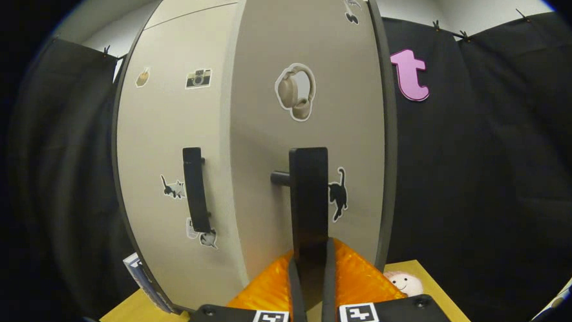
> Quick one: depth of pixel (485, 205), in centimeters? Answer in JSON.
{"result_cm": 27.2}
> From the camera, how far is pixel (459, 45), in centimeters? Answer in JSON.
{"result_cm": 29.8}
> What's the distance between the small round-faced toy @ (403, 281) and pixel (459, 45), in centimeters? Answer in JSON.
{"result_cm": 60.0}
> What distance separates the small round-faced toy @ (403, 281) from the camera, in centimeters? Answer in JSON.
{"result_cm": 20.6}
